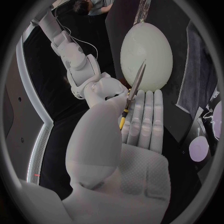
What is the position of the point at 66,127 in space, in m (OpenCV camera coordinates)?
(-0.798, 0.222, 0.928)

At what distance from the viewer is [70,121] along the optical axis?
3.340 feet

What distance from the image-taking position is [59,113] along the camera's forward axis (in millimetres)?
1130

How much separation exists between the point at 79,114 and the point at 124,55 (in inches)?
44.78

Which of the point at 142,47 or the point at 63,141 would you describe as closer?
the point at 142,47

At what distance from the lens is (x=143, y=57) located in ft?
0.344

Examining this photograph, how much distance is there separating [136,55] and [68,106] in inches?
57.03

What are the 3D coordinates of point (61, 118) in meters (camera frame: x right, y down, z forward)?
(-1.150, 0.108, 1.149)

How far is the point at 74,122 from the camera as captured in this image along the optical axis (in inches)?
38.26

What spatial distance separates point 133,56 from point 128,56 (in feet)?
0.042

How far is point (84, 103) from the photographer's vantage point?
1.203m

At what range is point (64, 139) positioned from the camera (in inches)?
30.87

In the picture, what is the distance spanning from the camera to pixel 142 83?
0.456 feet

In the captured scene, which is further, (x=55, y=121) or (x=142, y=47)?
(x=55, y=121)

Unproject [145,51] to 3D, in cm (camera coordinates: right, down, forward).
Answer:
(6.9, -10.2, 9.9)

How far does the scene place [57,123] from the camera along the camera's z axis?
3.590 ft

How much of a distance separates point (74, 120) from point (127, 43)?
1.172m

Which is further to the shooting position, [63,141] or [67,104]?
[67,104]

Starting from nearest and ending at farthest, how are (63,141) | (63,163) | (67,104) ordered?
(63,163)
(63,141)
(67,104)

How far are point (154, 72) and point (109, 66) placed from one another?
40.30 inches

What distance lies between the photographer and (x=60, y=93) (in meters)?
0.991

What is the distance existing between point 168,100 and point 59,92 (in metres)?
1.518

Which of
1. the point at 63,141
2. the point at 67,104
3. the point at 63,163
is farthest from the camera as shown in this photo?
the point at 67,104
